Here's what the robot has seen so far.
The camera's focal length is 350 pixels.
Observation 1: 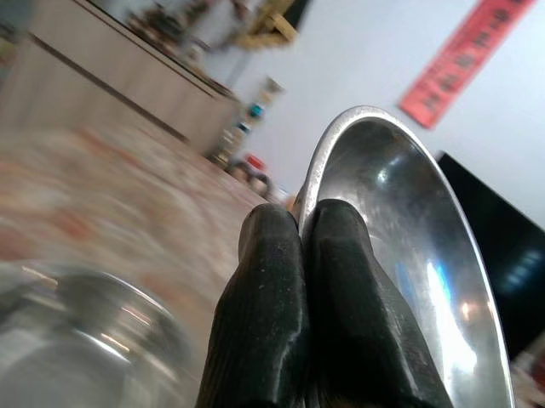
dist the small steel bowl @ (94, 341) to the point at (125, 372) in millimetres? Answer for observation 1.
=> 33 millimetres
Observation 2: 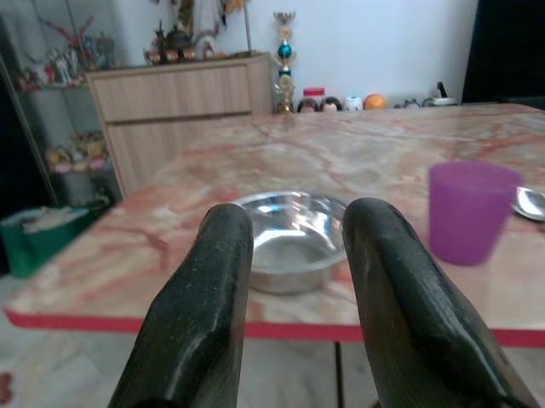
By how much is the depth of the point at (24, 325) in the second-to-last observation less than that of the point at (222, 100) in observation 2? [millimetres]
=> 966 millimetres
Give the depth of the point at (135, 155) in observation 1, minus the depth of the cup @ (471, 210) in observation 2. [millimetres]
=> 419 millimetres
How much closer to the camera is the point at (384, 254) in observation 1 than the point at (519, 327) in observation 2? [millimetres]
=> 57 millimetres
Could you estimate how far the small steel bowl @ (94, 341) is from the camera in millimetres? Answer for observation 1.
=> 256 millimetres
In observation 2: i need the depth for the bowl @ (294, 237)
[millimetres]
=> 363 millimetres
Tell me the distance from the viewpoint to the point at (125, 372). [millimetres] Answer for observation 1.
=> 255 millimetres
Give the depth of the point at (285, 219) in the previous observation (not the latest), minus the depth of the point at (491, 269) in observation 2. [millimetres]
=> -226 millimetres
